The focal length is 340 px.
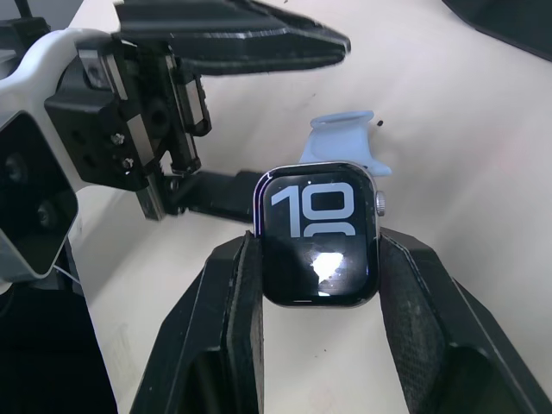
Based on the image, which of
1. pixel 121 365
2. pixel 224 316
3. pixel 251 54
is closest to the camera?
pixel 224 316

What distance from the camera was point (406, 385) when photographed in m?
0.073

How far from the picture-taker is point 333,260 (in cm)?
9.3

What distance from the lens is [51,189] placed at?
0.356 ft

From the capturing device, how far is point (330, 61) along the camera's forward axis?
91mm

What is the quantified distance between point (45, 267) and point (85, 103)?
5.2 cm

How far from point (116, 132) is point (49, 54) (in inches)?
1.31

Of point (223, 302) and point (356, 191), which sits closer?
point (223, 302)

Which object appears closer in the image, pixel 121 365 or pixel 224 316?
pixel 224 316

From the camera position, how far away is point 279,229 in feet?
0.319

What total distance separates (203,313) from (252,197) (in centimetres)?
8.7

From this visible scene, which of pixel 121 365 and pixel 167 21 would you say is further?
pixel 121 365

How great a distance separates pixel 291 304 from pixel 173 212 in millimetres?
76

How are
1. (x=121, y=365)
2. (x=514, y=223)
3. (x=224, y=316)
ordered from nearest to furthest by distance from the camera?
(x=224, y=316) → (x=514, y=223) → (x=121, y=365)

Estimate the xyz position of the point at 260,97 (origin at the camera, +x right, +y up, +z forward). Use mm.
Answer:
(-12, 79, 253)

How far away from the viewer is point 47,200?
107 mm

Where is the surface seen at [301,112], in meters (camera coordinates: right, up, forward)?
(0.017, 0.062, 0.227)

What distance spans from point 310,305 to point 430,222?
0.092 metres

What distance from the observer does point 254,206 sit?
0.102m

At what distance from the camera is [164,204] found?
0.477 feet

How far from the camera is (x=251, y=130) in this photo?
24.6 cm

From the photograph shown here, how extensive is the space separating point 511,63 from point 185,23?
6.36 inches

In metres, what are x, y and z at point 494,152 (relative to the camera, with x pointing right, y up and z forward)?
(0.101, 0.024, 0.155)
